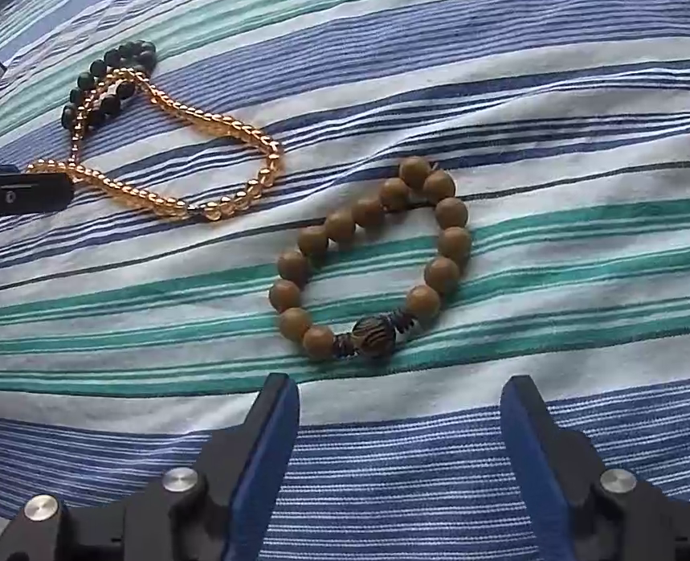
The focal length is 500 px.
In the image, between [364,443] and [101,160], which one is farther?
[101,160]

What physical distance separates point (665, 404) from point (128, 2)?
0.416 m

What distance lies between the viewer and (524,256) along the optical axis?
0.146 metres

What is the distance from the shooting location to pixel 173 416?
16.6cm

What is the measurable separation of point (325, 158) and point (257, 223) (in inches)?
1.44

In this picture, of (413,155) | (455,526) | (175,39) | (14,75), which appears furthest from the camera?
(14,75)

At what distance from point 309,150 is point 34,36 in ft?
1.298

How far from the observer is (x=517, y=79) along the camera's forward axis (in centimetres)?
17.4

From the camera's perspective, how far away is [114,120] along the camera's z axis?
9.86 inches

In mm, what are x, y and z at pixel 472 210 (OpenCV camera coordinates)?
(42, -23, 159)

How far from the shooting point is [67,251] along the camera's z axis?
220mm

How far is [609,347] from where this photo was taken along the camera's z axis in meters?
0.128

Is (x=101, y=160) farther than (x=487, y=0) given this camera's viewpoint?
Yes

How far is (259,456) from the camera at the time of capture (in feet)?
0.292

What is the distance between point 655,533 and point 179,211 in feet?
0.641

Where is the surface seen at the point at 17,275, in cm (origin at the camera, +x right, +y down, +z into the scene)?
(-18.2, 0.0, 23.0)

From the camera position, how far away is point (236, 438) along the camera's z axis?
9.2 cm

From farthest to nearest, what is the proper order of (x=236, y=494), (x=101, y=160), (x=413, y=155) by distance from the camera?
(x=101, y=160) > (x=413, y=155) > (x=236, y=494)

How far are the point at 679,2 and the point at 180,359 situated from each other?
264mm

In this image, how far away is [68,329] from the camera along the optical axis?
20.0cm

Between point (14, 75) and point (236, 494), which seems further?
point (14, 75)

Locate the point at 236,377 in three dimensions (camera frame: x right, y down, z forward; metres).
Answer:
(-0.037, 0.033, 0.164)

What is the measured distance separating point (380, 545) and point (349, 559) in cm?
1.1
